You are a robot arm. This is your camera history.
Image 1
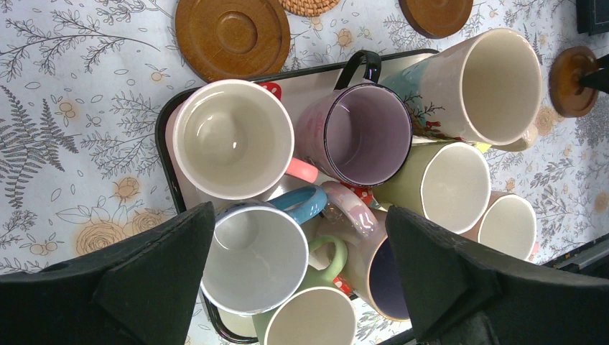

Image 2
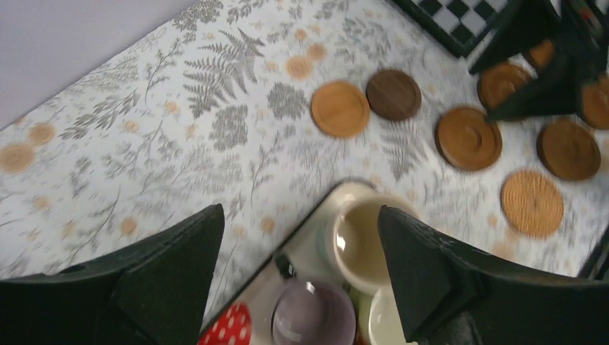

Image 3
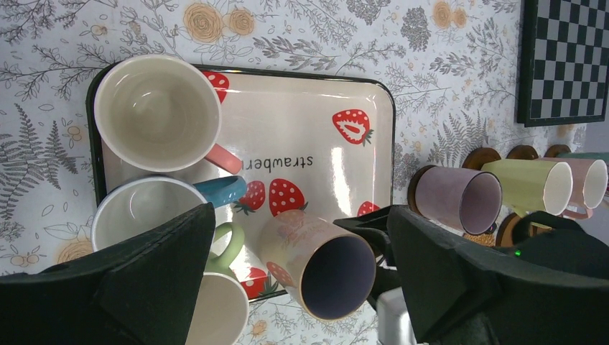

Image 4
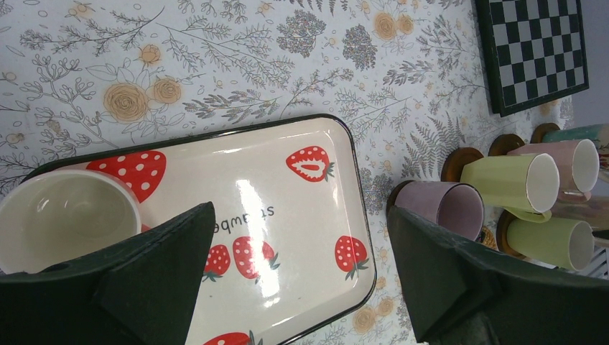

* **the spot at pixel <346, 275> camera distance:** 16.7 inches
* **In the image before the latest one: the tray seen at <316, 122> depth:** 15.3 inches
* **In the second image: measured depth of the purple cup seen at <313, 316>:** 12.8 inches
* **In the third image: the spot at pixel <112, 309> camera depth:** 2.7 inches
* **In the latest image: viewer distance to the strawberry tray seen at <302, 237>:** 15.6 inches
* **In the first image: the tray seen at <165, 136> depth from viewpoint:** 11.2 inches
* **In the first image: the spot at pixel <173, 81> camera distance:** 11.4 inches
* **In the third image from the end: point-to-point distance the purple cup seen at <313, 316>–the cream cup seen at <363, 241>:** 3.8 inches
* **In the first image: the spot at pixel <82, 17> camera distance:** 10.3 inches
